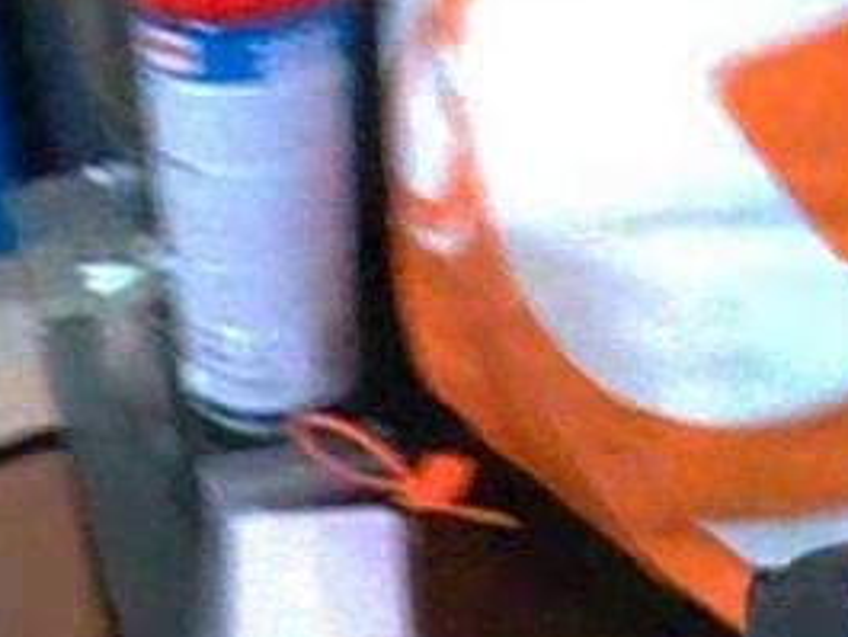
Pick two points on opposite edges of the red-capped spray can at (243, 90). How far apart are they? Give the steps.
Physical size ≈ 5.8 cm
Endpoints: (146, 100), (350, 80)
Size in pixels = √((350 − 146)² + (100 − 80)²) = 205 px
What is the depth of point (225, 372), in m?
0.401
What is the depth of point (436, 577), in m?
0.395
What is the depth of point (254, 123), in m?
0.342
